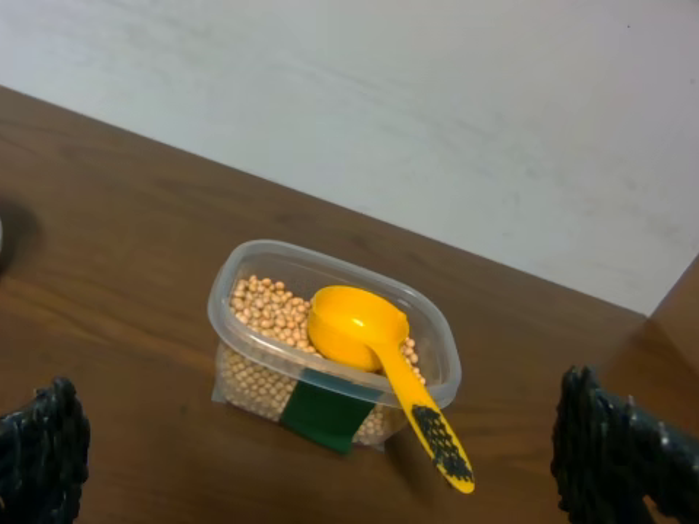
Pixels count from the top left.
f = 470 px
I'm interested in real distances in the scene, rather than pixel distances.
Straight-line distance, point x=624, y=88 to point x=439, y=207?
Around 9.9 in
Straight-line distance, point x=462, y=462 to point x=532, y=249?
Around 20.3 in
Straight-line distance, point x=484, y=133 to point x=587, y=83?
Around 5.0 in
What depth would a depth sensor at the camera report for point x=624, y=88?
Around 22.9 in
